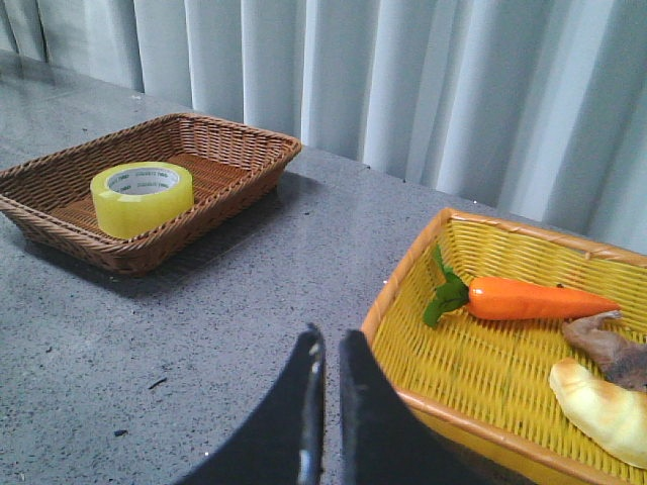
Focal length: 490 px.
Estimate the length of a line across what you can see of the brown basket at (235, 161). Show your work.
Physical size ~ 35.0 cm
Edge pixels: (28, 237), (301, 145)
Size in pixels = sqrt((301 - 28)**2 + (237 - 145)**2) = 288 px
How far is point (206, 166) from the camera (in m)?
0.749
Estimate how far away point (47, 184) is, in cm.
59.7
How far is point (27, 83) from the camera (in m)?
1.124
